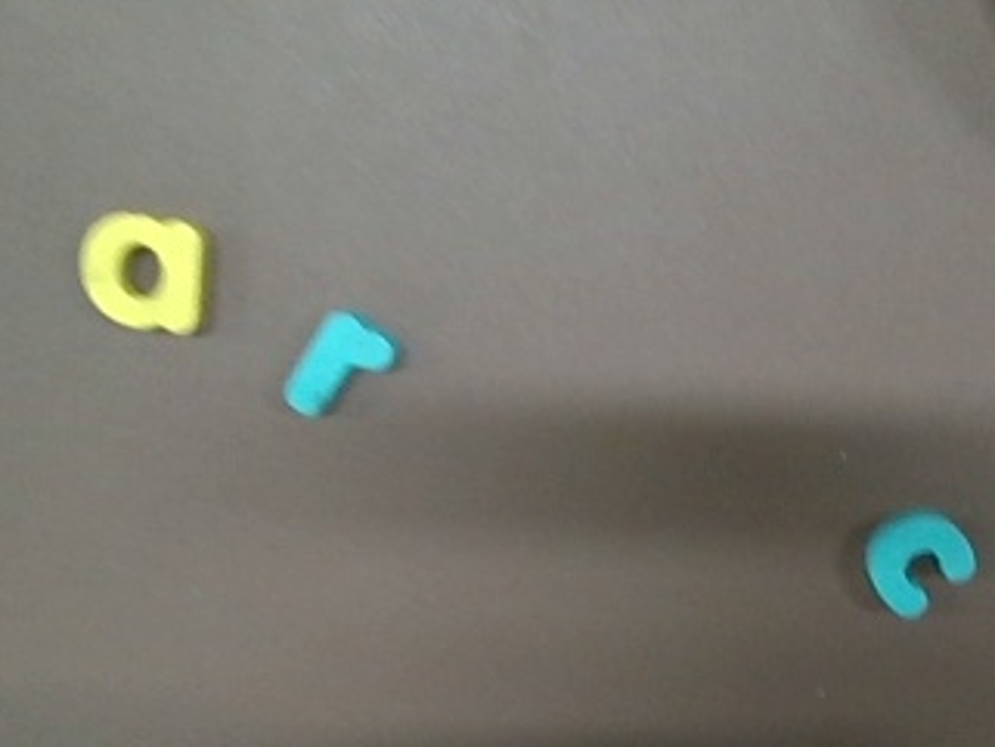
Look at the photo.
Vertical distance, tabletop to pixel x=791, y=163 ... 0.0 cm
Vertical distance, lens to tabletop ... 28.0 cm
